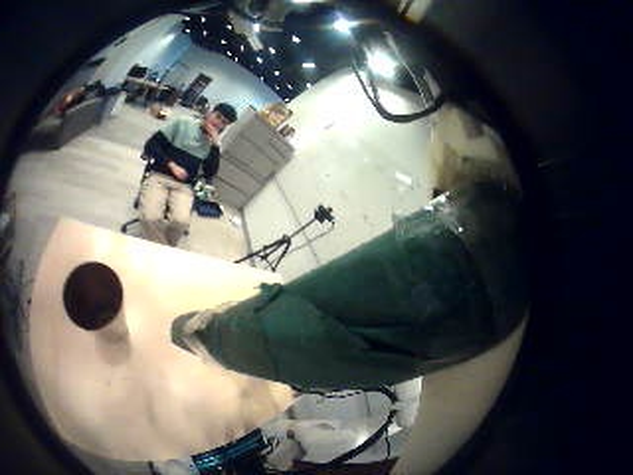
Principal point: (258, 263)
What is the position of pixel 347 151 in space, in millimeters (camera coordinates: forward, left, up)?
(1234, -953, 1244)

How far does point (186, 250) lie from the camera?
1.44m

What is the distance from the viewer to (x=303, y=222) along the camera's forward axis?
1563 mm

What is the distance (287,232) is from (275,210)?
0.42m

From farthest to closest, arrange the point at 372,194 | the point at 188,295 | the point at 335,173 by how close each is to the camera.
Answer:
the point at 335,173
the point at 372,194
the point at 188,295

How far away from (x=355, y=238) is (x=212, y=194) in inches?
79.34

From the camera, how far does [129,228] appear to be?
3.489 ft

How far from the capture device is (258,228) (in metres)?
2.10

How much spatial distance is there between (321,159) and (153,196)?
1.81 meters

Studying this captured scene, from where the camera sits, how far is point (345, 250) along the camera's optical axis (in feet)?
3.91

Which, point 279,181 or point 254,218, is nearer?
point 279,181

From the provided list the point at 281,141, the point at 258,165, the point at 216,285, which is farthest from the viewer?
the point at 258,165

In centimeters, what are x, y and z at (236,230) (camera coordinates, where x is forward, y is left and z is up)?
(224.4, 38.2, 51.1)

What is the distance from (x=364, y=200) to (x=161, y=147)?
1.71 m

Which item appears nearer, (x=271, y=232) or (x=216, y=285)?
(x=216, y=285)

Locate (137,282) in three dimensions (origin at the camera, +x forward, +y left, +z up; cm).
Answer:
(39.5, 40.5, -6.1)

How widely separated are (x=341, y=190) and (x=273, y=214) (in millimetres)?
908

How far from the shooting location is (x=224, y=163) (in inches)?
69.23

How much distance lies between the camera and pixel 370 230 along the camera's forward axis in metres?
1.05

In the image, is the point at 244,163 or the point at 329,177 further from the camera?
the point at 244,163

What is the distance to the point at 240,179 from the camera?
2.03 m

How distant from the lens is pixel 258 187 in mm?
2221

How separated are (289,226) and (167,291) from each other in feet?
5.00
